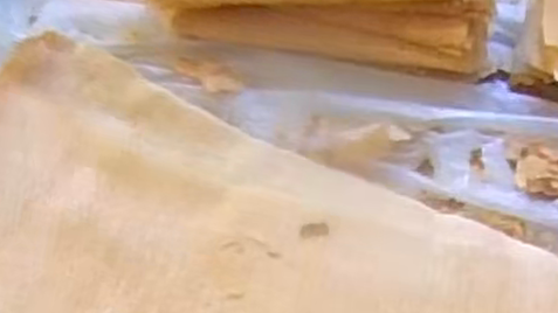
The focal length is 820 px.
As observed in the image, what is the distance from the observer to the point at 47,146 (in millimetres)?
558

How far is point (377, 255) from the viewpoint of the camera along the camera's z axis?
21.54 inches

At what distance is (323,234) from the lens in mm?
561

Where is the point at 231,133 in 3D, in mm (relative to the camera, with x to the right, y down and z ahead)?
(-37, -18, 630)

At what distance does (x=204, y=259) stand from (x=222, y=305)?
0.124ft

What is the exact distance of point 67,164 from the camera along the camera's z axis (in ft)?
1.82

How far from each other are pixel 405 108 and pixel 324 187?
0.352 ft

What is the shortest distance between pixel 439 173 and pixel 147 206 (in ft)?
0.70

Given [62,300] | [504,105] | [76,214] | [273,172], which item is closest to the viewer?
[62,300]

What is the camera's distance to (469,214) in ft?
1.93

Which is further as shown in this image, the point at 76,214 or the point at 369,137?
the point at 369,137

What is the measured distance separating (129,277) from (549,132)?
0.34 metres

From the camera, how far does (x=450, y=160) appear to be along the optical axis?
0.61m

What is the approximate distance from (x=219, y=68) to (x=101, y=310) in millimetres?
260

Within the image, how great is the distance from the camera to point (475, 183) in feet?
1.98

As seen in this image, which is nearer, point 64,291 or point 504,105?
point 64,291

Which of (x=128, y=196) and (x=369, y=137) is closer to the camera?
(x=128, y=196)

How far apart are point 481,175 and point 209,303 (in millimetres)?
228

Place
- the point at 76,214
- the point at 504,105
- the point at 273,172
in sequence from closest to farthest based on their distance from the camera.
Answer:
the point at 76,214 → the point at 273,172 → the point at 504,105

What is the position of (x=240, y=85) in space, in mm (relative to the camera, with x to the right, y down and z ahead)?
(-32, -58, 666)

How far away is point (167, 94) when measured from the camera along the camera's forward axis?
0.64m

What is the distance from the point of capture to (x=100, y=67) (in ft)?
2.12

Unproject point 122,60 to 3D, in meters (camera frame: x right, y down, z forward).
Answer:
(-0.126, -0.078, 0.656)
